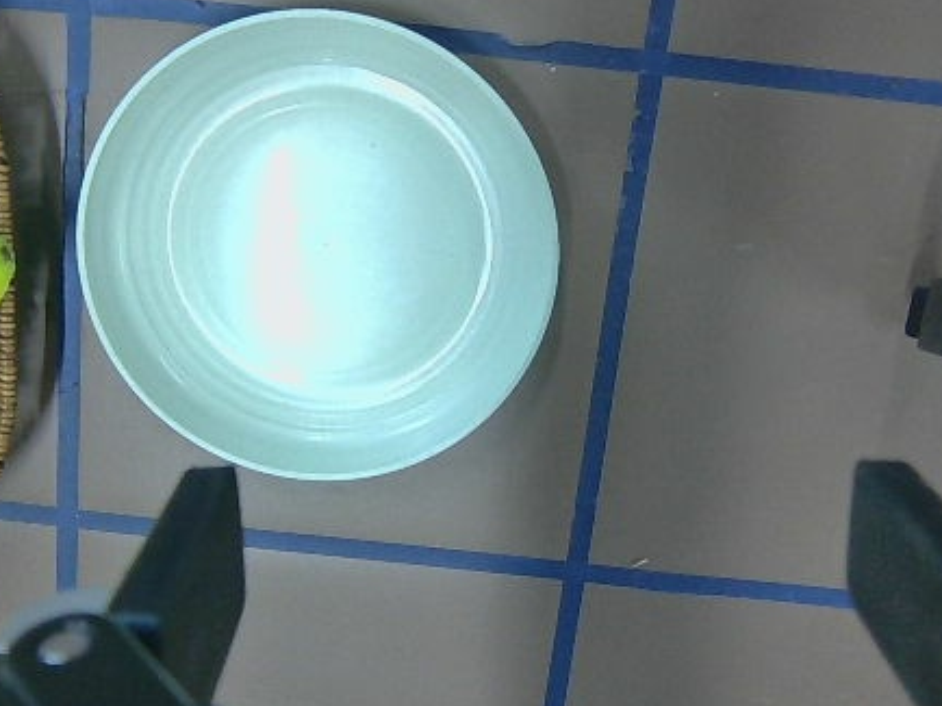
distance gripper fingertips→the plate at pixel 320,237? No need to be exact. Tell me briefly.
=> Distance from the claw tips to the plate at pixel 320,237 is estimated at 286 millimeters.
